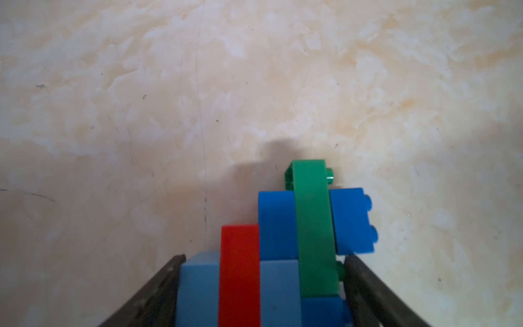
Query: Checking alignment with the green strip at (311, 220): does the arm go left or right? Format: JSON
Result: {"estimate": "right"}
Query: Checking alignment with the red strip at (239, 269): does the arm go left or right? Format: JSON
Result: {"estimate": "left"}
